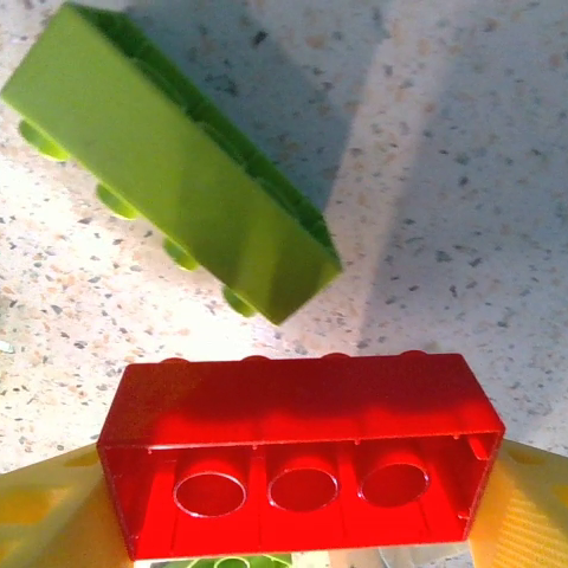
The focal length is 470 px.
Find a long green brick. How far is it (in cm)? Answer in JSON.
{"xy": [101, 99], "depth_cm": 7.3}
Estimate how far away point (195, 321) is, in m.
0.131
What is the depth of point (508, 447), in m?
0.083
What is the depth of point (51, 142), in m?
0.080
